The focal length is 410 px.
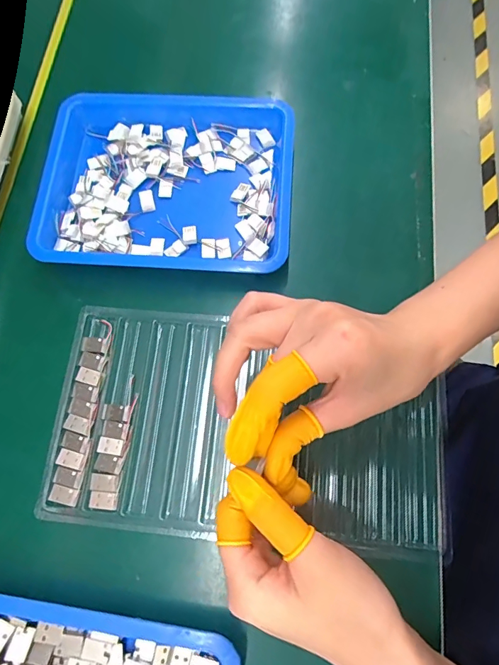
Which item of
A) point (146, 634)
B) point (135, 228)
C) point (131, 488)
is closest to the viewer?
point (146, 634)

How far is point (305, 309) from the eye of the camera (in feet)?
0.70

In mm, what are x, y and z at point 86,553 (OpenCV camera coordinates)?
(-114, 154, 286)

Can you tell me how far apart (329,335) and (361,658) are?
15.2cm

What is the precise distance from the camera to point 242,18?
0.45 meters

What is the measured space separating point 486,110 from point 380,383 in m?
1.48

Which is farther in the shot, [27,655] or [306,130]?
[306,130]

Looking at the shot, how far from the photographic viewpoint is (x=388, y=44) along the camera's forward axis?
41.6 cm

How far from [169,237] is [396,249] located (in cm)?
19.8

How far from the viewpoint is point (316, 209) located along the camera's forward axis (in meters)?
0.37

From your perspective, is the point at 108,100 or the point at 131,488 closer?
the point at 131,488

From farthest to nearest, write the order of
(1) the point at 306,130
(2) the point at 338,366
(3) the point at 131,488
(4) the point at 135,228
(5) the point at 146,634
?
(1) the point at 306,130
(4) the point at 135,228
(3) the point at 131,488
(5) the point at 146,634
(2) the point at 338,366

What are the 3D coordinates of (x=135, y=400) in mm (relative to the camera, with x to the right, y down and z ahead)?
(-88, 53, 317)

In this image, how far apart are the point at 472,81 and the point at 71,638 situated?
5.657 ft

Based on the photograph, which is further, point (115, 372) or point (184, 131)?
point (184, 131)

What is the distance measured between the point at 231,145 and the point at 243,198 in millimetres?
60

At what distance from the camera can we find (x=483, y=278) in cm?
26.2

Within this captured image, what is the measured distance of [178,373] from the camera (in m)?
0.33

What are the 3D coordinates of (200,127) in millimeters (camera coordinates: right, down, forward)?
(-48, -198, 395)

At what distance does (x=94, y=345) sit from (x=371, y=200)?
0.889 feet

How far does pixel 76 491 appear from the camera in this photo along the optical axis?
0.30 meters

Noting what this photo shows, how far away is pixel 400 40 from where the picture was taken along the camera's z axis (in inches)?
16.48

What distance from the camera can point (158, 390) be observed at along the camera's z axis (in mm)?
322
